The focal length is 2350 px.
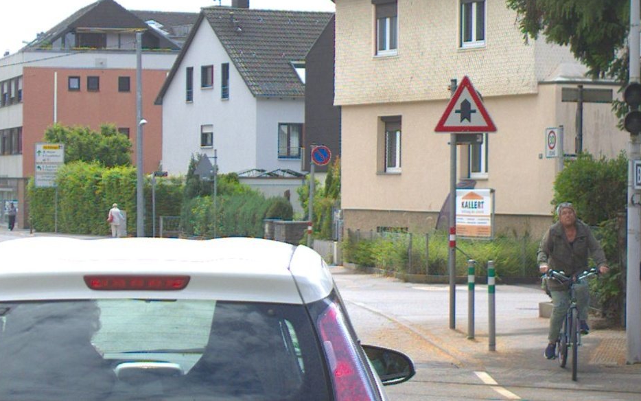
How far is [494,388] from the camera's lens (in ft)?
75.0

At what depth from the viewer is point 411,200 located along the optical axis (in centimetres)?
5603

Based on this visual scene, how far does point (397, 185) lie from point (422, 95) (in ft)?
8.58

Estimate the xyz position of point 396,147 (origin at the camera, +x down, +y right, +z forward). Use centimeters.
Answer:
(-127, 182, 5663)

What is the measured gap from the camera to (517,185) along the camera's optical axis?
5179 cm

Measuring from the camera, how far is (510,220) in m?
49.7

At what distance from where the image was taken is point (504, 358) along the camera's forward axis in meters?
25.6

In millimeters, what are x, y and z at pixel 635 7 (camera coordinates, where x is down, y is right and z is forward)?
(-2122, 3490, 26320)

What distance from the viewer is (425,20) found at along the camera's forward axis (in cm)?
5515

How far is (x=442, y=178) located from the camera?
54.8 meters

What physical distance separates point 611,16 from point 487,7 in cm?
2727

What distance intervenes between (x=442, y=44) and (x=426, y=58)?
794 millimetres

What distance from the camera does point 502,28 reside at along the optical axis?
52506 mm

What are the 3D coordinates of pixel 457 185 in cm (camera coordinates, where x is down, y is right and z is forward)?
(-35, 313, 5412)

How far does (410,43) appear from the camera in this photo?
183ft
